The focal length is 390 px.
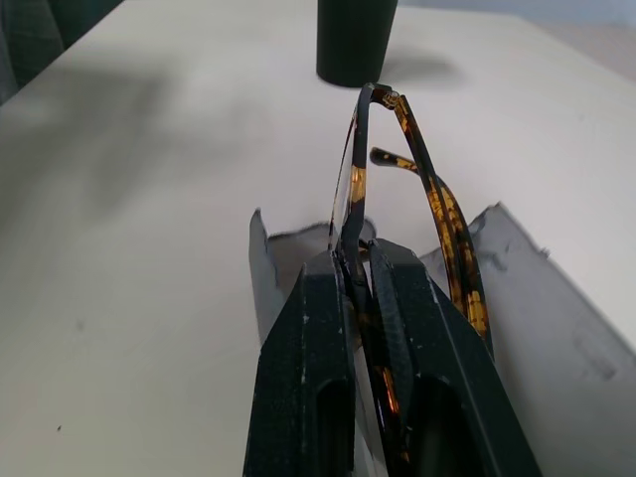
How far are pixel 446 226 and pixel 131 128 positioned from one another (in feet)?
0.797

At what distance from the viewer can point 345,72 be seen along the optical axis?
0.335 meters

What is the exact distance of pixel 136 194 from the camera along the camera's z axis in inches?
8.53

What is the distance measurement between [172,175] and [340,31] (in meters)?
0.187

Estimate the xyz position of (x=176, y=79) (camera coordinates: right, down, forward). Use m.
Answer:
(-0.117, -0.133, 0.328)

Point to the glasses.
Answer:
(437, 200)

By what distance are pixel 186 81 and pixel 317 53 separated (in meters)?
0.116

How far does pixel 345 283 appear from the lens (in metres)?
0.084

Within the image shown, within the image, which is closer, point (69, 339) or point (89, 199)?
point (69, 339)

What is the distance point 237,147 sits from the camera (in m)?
0.258

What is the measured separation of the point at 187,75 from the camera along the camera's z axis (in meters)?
0.336

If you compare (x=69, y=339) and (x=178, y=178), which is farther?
(x=178, y=178)

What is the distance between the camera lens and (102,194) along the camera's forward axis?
0.215 m

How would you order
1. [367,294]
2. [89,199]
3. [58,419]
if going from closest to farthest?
[367,294]
[58,419]
[89,199]

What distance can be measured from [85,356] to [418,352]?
0.448 feet

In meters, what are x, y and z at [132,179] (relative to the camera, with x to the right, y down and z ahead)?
(-0.106, -0.034, 0.226)

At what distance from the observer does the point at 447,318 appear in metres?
0.066

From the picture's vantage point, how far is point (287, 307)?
0.238 feet
